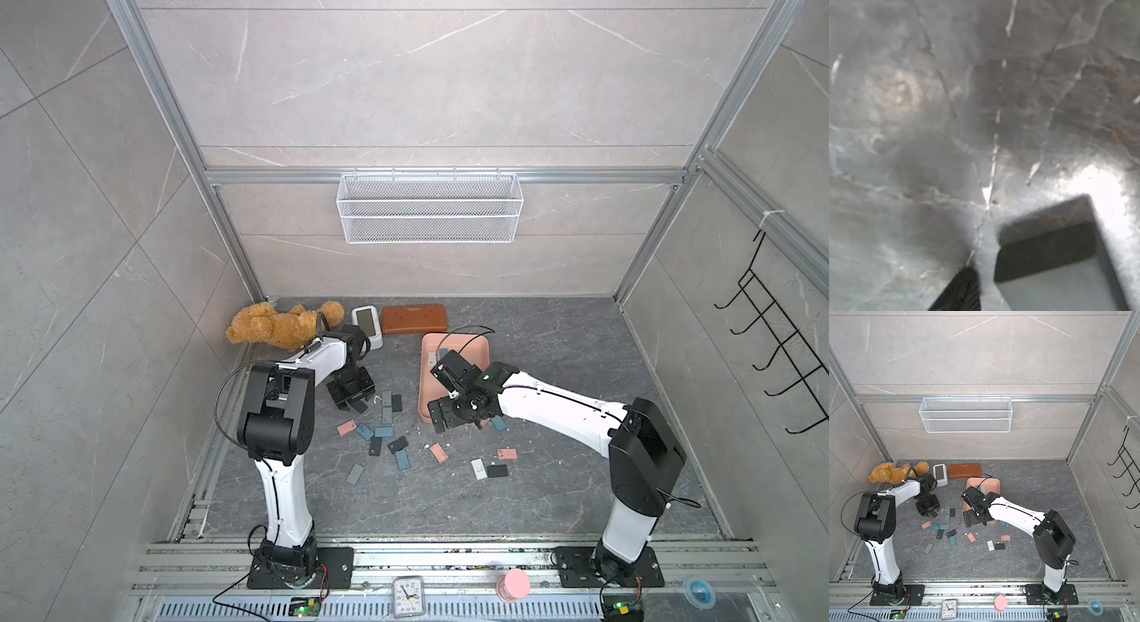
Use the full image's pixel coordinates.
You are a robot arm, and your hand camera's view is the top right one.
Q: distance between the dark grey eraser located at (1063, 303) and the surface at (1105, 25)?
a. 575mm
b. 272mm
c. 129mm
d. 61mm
d. 61mm
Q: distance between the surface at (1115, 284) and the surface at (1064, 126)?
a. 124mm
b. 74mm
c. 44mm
c. 44mm
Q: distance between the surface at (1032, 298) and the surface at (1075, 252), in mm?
15mm
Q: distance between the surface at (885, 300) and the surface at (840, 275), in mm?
13mm
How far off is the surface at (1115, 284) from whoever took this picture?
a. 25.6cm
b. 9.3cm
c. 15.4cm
b. 9.3cm
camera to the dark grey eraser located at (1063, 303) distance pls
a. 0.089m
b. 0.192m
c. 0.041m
a. 0.089m
